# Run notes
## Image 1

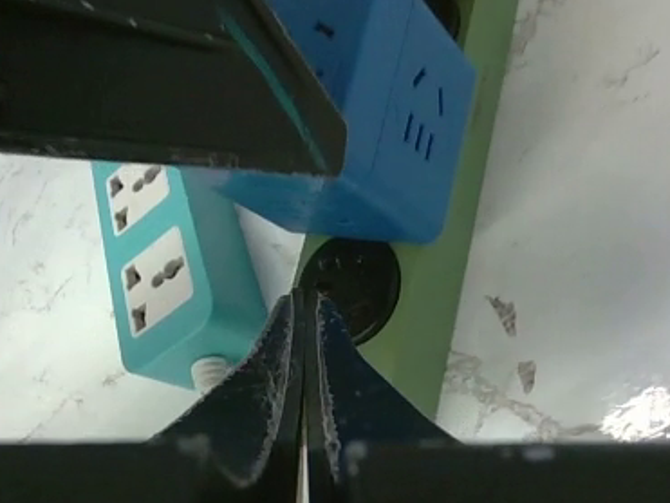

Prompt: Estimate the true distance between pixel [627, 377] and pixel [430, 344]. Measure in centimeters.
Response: 5.6

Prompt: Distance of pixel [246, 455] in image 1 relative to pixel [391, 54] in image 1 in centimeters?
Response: 12.7

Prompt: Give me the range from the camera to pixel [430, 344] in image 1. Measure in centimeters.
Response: 21.9

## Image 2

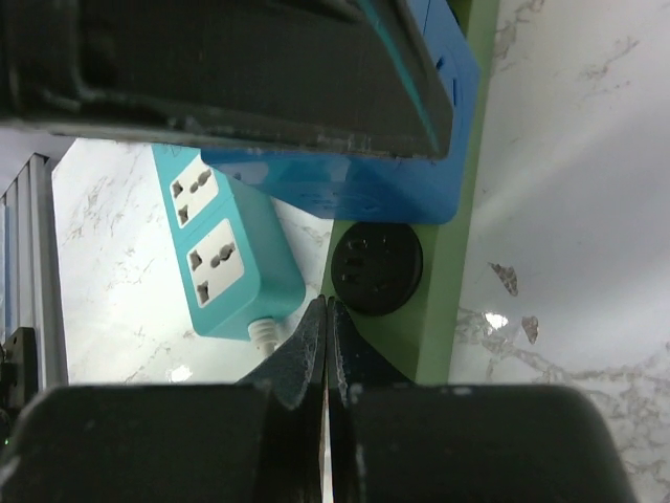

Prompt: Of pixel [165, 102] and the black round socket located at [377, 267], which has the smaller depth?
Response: pixel [165, 102]

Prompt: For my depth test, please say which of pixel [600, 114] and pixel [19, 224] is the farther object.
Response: pixel [19, 224]

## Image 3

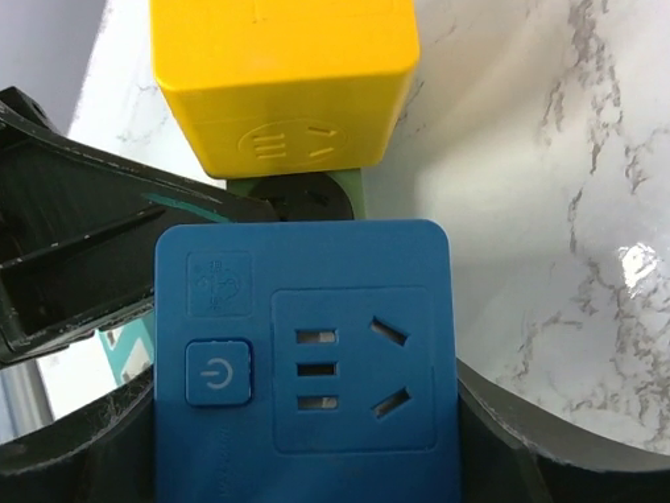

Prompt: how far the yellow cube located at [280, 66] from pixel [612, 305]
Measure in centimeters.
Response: 10.5

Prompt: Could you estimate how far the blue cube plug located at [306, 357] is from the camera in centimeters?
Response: 9.7

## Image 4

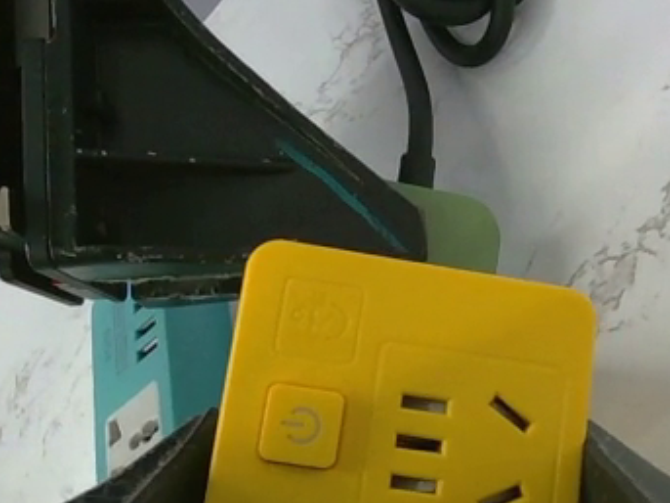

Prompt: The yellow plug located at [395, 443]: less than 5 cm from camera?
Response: No

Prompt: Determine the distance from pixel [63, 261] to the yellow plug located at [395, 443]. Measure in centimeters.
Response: 8.4

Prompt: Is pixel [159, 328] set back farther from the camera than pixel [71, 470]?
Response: No

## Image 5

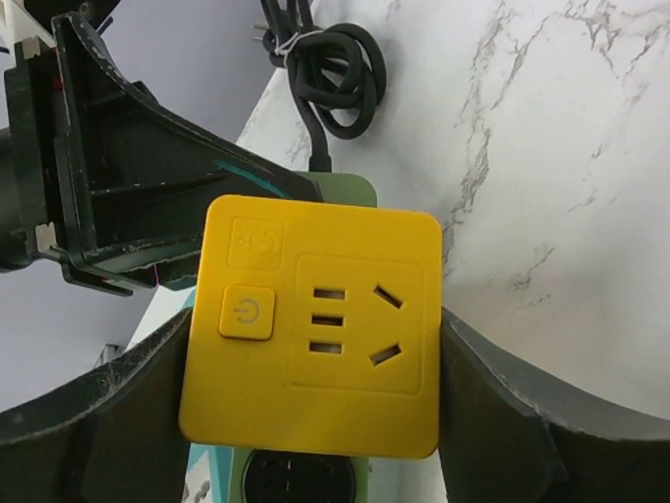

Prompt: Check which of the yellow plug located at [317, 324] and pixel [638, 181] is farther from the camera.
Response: pixel [638, 181]

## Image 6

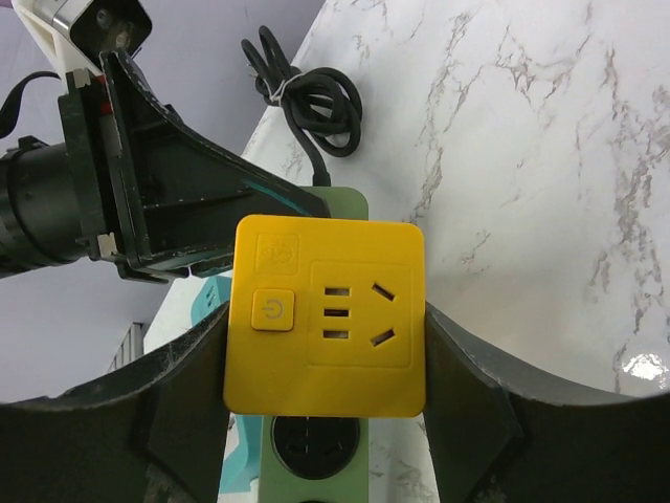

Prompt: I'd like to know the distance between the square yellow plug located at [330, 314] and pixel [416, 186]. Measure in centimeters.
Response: 12.8

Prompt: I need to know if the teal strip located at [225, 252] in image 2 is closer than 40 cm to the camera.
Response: Yes

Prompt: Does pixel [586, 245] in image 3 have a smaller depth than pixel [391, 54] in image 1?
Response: Yes

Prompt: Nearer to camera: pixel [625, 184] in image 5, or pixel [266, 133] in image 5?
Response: pixel [625, 184] in image 5

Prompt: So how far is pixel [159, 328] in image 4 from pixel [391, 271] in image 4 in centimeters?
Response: 17.2

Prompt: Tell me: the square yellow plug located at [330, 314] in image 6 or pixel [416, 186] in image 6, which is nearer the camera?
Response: square yellow plug located at [330, 314] in image 6

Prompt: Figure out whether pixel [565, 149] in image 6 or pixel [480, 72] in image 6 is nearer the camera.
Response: pixel [565, 149] in image 6

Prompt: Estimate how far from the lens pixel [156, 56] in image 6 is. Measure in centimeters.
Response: 40.2

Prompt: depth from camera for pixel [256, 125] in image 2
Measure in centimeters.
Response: 6.3

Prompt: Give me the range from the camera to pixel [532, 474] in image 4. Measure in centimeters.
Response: 11.6

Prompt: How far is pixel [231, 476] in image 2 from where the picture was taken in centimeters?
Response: 3.0

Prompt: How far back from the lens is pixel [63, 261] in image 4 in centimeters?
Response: 16.3

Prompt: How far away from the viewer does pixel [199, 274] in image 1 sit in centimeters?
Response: 25.8

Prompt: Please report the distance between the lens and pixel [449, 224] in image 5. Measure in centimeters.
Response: 21.0

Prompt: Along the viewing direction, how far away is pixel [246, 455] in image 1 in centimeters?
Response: 7.3

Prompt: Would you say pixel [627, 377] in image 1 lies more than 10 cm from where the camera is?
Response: Yes

